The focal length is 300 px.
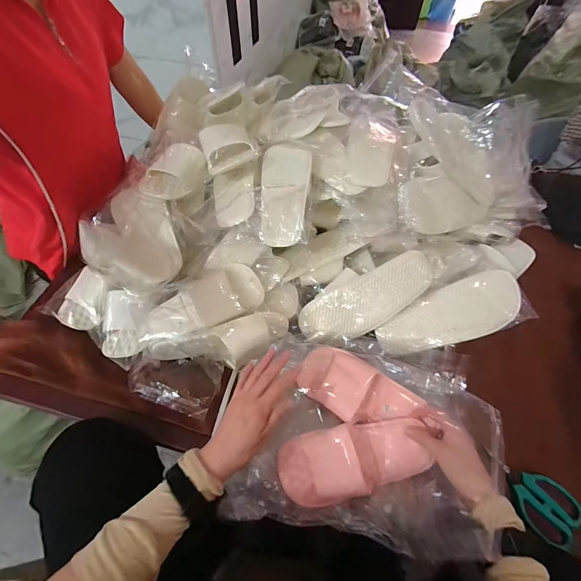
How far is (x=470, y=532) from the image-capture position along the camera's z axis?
33.4 cm

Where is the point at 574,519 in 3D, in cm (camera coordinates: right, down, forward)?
(40.9, 33.1, 43.2)

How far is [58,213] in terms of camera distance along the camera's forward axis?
1.929 ft

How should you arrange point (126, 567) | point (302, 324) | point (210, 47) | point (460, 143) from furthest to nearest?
point (210, 47)
point (460, 143)
point (302, 324)
point (126, 567)

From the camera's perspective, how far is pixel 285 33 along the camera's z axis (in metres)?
1.964

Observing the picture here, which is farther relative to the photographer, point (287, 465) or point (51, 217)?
point (51, 217)

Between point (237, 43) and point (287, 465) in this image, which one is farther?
point (237, 43)

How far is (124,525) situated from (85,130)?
638mm

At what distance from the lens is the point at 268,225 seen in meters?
0.534

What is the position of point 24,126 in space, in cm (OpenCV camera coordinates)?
(-42.0, -25.9, 47.3)

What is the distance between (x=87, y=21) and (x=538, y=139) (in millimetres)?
1622

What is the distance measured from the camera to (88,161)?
23.23 inches

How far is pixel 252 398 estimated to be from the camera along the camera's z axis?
409 mm

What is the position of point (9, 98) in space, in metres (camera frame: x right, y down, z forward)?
(-0.413, -0.282, 0.440)

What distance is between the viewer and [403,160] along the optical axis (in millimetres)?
573

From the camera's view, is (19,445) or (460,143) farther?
(19,445)

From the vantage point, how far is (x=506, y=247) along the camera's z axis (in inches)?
27.95

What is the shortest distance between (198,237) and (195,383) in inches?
10.72

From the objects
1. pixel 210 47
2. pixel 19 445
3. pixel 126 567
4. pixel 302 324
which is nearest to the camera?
pixel 126 567

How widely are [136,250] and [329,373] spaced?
41.9cm

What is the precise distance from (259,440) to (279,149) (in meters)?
0.514

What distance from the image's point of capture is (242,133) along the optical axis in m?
0.609

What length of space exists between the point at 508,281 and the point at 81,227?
0.850m
